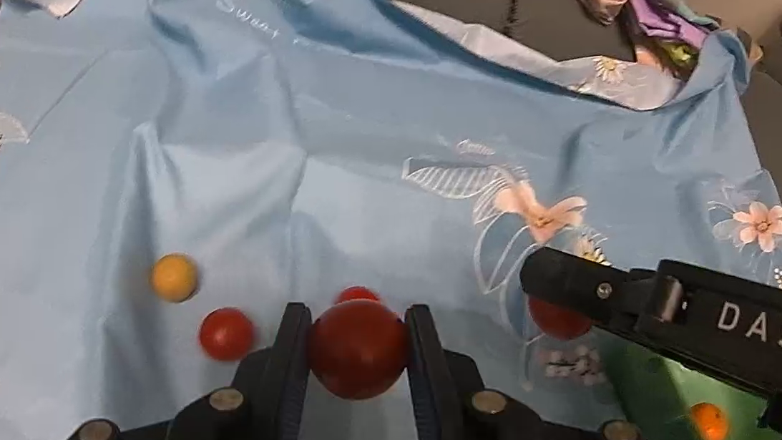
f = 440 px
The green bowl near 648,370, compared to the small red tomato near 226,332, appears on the right side in the image.
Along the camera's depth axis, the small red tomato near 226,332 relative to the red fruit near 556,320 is farther.
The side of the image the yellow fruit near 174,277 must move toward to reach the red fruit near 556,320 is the right.
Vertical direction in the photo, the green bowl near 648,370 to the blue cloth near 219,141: up.
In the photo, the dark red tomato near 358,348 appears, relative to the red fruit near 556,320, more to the left.
